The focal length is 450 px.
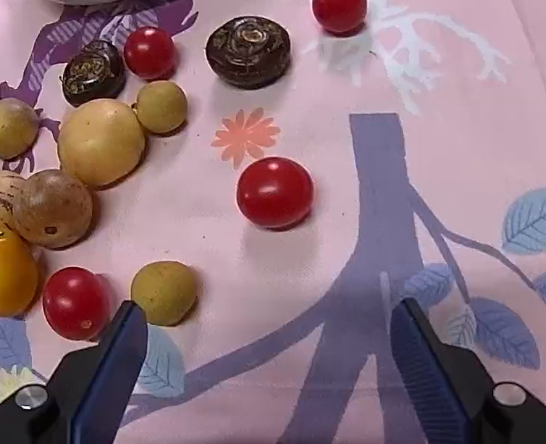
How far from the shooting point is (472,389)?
0.080 metres

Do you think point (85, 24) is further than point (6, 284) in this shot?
Yes

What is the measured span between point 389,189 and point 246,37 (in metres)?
0.106

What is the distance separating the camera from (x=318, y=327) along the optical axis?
0.171m

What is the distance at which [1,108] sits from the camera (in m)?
0.232

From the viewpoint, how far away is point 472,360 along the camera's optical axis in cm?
8.9

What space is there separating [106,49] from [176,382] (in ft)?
0.621

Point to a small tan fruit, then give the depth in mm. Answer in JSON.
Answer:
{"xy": [166, 293], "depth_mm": 170}

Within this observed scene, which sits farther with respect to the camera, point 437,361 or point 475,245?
point 475,245

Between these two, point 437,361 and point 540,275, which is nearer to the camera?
point 437,361

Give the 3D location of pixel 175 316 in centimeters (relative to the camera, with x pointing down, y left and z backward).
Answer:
(3.8, 3.9, -17.5)

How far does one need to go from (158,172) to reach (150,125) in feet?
0.078

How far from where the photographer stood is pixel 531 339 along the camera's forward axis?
0.485 feet

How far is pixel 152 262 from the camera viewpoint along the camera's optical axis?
18.1cm

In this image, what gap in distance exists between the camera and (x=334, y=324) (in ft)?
0.558

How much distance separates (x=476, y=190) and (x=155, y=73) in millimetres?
178

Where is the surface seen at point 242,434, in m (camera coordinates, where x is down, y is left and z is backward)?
(0.083, 0.012, -0.159)

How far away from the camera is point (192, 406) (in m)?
0.168
